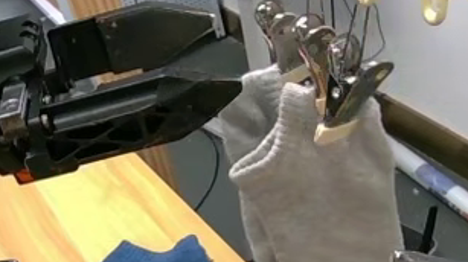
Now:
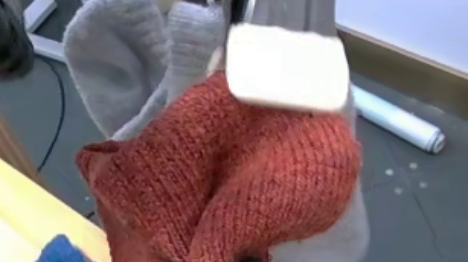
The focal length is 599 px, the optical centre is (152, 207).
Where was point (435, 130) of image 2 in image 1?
out of view
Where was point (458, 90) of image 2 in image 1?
out of view
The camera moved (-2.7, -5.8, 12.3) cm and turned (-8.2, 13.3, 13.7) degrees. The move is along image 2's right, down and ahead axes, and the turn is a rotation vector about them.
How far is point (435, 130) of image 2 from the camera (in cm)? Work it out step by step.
Same point in image 1: out of view, so can't triangulate
Estimated depth: about 101.5 cm
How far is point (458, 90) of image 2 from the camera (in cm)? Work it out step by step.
Same point in image 1: out of view, so can't triangulate
Estimated depth: about 105.2 cm
